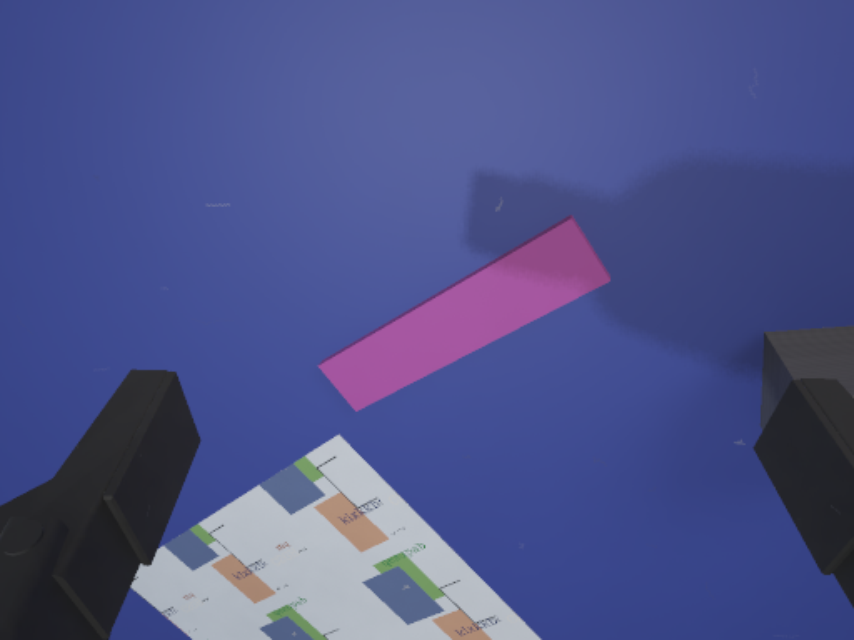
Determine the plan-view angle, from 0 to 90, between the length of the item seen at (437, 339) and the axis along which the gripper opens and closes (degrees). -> 37°.
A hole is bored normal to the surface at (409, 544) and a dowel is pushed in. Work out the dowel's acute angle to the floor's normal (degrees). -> 0°.
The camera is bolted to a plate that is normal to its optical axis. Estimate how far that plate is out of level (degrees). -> 30°.
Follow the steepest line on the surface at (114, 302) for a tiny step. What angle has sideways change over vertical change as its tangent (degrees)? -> 90°.
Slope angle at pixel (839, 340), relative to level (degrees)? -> 90°.
